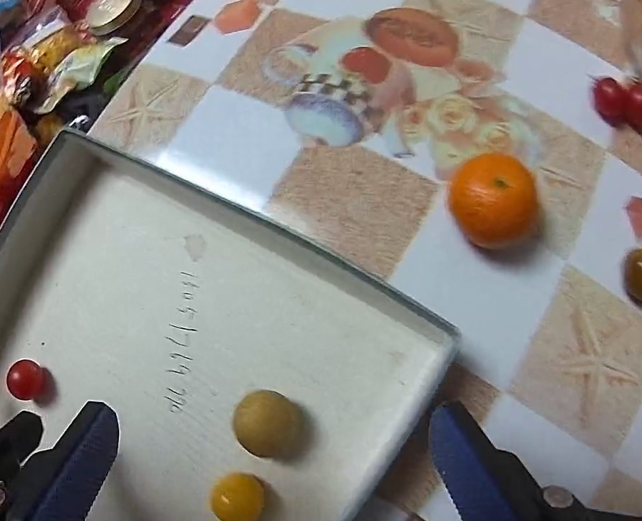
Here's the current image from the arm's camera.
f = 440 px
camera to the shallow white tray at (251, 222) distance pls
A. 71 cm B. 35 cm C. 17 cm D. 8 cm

C. 17 cm

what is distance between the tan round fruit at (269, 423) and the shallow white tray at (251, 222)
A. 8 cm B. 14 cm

A. 8 cm

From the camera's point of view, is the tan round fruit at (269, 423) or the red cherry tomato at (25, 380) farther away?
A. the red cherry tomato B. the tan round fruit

A. the red cherry tomato

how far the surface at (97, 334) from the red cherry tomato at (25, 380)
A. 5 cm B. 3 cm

A. 5 cm

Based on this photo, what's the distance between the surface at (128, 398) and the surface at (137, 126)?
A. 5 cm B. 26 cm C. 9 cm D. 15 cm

D. 15 cm

